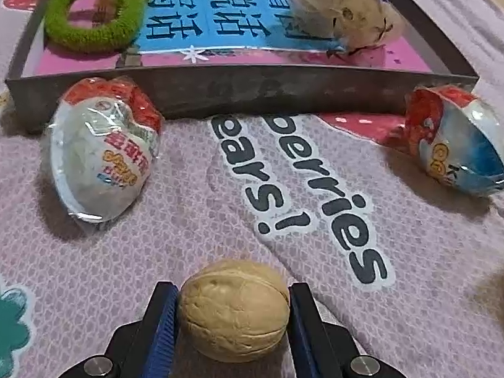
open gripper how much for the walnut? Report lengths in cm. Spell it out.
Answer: three centimetres
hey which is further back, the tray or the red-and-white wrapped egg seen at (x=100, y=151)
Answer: the tray
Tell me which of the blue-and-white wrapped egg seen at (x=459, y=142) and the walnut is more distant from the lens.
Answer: the blue-and-white wrapped egg
